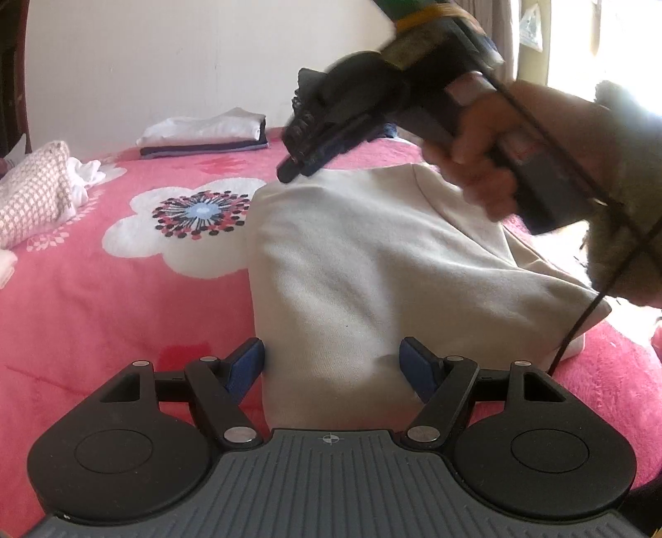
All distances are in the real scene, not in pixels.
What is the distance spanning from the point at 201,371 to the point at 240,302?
0.454ft

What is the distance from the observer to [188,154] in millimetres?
570

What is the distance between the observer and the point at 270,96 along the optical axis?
4.571ft

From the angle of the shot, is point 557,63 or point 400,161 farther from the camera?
point 557,63

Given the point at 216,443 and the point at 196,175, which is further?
the point at 196,175

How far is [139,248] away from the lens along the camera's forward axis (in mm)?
269

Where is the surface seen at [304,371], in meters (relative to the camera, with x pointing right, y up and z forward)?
(-0.012, -0.044, 0.132)

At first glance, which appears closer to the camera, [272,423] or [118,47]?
[272,423]

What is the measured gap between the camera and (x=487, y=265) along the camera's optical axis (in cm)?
19.6

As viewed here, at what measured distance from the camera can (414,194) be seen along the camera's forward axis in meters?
0.27

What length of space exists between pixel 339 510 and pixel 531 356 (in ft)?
0.50

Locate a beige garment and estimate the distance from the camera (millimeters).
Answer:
[372,265], 185 millimeters

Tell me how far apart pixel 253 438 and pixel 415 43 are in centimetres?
17.5

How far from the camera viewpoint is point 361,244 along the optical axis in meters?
0.20

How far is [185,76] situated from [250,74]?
0.34 metres

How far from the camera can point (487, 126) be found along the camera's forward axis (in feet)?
0.43

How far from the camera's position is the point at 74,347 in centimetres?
15.9

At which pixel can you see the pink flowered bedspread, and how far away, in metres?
[103,298], 0.203 metres

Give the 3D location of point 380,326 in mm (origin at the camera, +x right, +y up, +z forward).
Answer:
(25, -28, 156)
